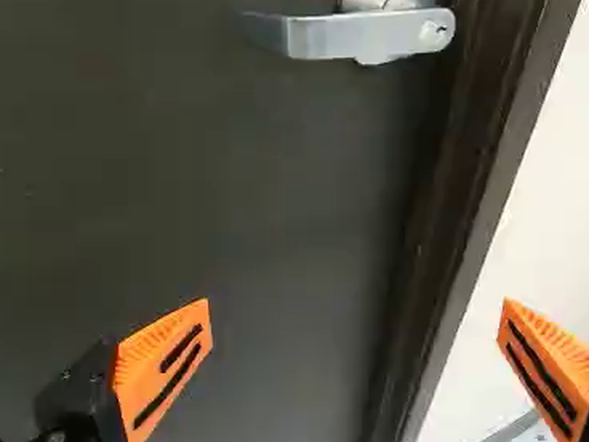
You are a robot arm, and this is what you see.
What's the distance from my viewpoint to pixel (256, 119)? Use cm.
31.2 cm
Could you work out the distance between pixel (445, 160) and pixel (5, 229)? Use cm.
36.1 cm
Estimate the real-world distance between pixel (197, 180) and pixel (184, 183). Use cm.
1.0 cm
